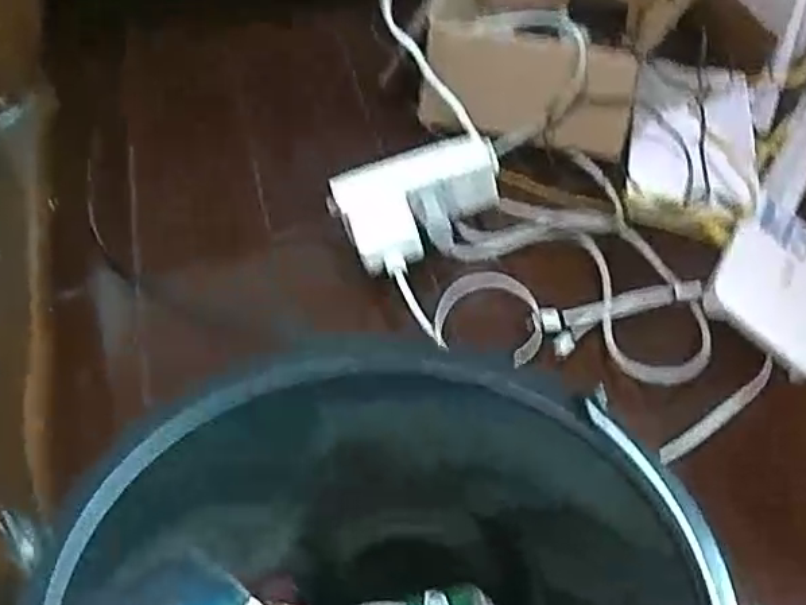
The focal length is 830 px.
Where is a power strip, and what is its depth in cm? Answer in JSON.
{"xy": [419, 198], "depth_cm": 64.4}
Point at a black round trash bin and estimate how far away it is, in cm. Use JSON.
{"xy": [642, 495], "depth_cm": 29.4}
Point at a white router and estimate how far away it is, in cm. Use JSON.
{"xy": [790, 286], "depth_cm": 64.4}
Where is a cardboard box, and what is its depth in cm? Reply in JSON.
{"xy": [547, 10], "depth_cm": 85.5}
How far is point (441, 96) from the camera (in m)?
0.684
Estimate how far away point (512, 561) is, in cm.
39.2
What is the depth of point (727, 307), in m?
0.612
